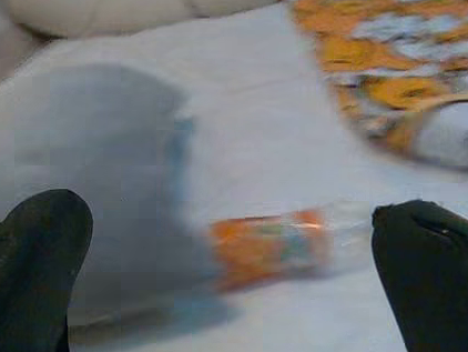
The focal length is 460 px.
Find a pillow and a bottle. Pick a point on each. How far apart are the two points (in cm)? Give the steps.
Pillow: at (87, 130), depth ≈ 38.6 cm
Bottle: at (323, 241), depth ≈ 37.7 cm
Difference across the image ≈ 21.9 cm
Depth difference = 38.6 - 37.7 = 0.9 cm
Distance = √(difference across the image² + depth difference²) = √(21.9² + 0.9²) = 21.9 cm
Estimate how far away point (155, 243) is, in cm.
33.5
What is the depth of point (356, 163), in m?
0.520
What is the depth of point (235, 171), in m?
0.557
